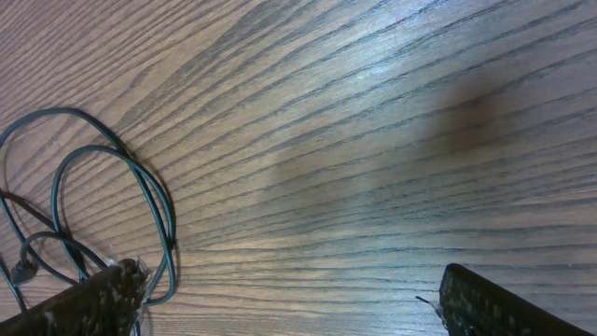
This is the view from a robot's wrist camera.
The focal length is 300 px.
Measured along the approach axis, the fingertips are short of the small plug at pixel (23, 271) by 6.3 inches.
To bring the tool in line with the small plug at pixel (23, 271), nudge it left.
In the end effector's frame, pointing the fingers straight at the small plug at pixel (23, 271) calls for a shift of 10.9 inches left and 6.0 inches down.
